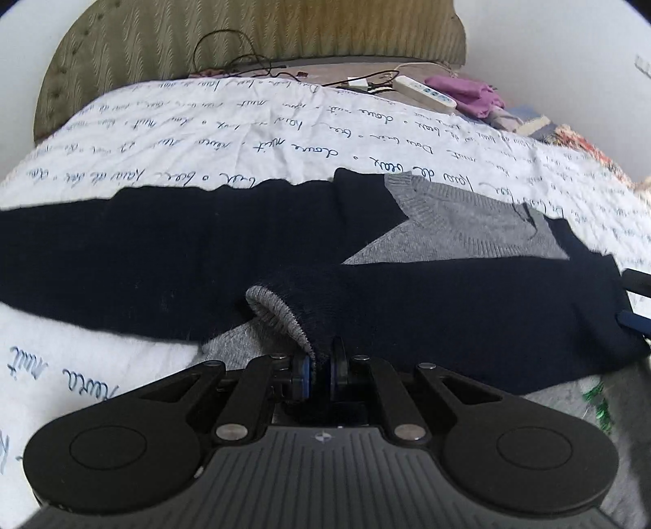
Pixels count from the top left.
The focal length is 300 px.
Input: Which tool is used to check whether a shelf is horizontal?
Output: A spirit level
Input: Length of the straight line joining the white power strip located at x=423, y=92 and the spot located at x=467, y=227?
Output: 596 mm.
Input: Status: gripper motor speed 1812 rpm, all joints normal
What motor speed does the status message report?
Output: 1812 rpm
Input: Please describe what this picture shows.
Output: A black gripper reaches toward a navy and grey sweater spread on a bed with a white cover printed with blue writing, with a padded headboard, cables and folded fabrics behind it.
Input: Please determine how far apart the olive padded headboard located at x=243, y=36 and the purple cloth located at x=467, y=92 are.
Output: 631 mm.
Input: Which is the more distant of the white quilt located at x=243, y=134 and the white power strip located at x=423, y=92?
Output: The white power strip.
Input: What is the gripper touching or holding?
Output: It appears to be gripping part of a dark navy and grey knitted sweater.
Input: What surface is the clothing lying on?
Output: A bed with a white patterned cover
Input: Give me the depth of the spot located at x=467, y=227.
Output: 250 mm.
